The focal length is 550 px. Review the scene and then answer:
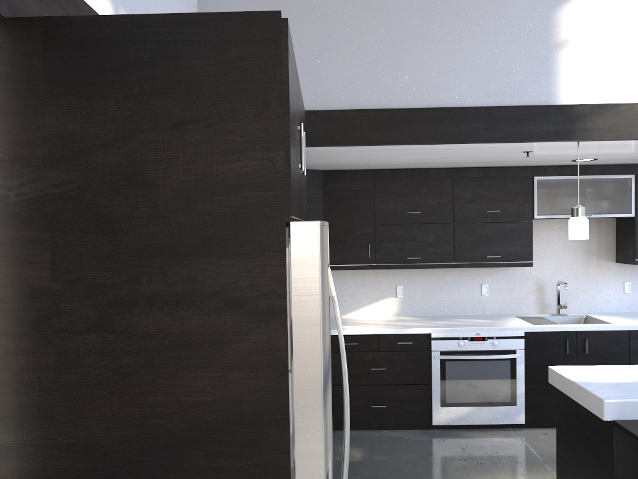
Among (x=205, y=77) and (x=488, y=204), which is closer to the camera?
(x=205, y=77)

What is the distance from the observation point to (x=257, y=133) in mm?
1114

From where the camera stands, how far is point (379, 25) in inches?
118

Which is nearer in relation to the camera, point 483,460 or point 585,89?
point 585,89

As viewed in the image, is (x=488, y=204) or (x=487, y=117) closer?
(x=487, y=117)

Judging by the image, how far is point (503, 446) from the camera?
4372 mm

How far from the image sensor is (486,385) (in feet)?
15.4

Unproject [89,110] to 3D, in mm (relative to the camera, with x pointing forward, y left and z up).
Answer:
(1117, 464, 277)

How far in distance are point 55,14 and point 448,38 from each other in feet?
7.20

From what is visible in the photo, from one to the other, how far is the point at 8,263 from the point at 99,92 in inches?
15.6

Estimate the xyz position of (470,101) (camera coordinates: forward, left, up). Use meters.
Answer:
(3.01, -0.82, 0.80)

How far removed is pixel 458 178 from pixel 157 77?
4213mm

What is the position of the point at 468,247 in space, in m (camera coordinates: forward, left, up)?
(5.02, -1.36, 0.00)

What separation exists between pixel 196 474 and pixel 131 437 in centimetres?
15

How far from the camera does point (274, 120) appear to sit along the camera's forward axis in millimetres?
1112

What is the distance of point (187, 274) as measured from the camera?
3.69 ft

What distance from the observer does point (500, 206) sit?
5.00 m

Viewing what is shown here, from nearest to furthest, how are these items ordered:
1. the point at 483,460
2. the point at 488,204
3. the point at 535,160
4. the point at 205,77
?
the point at 205,77 → the point at 483,460 → the point at 535,160 → the point at 488,204

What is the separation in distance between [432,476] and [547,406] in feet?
4.80

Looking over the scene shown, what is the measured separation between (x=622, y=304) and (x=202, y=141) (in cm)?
535

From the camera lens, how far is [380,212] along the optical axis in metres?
5.02

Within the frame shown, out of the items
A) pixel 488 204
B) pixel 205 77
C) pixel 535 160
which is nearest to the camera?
pixel 205 77

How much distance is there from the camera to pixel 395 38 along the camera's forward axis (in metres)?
3.00
